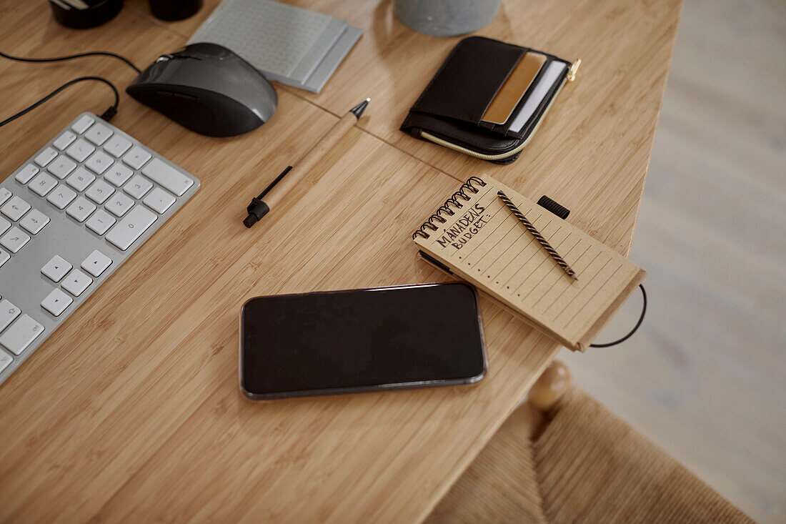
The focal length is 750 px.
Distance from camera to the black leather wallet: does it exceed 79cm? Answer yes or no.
No.
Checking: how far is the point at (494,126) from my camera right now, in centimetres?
51.0cm.
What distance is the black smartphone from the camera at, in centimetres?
44.7cm.
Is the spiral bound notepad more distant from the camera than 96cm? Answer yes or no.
No.
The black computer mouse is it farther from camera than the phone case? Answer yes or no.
Yes.
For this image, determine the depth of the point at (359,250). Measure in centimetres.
49.1cm.
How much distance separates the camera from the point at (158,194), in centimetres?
51.2cm.
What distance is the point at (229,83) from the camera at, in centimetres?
51.8cm.
